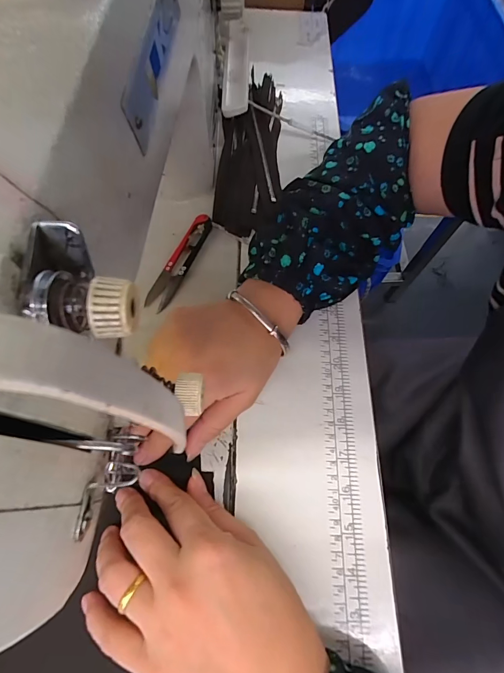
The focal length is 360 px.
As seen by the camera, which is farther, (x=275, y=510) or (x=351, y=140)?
(x=351, y=140)

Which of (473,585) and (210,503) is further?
(473,585)

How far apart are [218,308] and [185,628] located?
188mm

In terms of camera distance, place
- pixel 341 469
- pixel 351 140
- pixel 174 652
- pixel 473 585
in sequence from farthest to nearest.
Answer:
1. pixel 473 585
2. pixel 351 140
3. pixel 341 469
4. pixel 174 652

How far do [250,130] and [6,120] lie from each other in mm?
338

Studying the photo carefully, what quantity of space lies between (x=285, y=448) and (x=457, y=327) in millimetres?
992

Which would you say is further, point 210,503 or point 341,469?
point 341,469

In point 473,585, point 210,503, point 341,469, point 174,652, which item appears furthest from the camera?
point 473,585

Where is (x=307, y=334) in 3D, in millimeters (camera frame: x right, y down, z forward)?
(49, -2, 319)

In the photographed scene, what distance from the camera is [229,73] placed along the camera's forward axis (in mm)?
345

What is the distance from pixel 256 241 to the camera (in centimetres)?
30.8

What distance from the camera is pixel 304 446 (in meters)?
0.282

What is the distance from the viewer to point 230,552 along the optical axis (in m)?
0.201

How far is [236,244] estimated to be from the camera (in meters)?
0.351

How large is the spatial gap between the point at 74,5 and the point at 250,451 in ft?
0.853

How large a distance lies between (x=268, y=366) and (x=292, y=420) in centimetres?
5.8

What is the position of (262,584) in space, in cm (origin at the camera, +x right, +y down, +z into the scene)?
(0.6, 13.7, 20.0)

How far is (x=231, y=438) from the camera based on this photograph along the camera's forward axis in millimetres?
282

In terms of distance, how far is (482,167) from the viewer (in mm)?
267

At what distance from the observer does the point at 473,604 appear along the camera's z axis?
0.334m

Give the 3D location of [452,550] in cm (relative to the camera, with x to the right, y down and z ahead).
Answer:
(19.6, 20.8, 35.3)

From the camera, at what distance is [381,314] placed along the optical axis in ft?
3.778

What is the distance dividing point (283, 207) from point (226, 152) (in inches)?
5.15
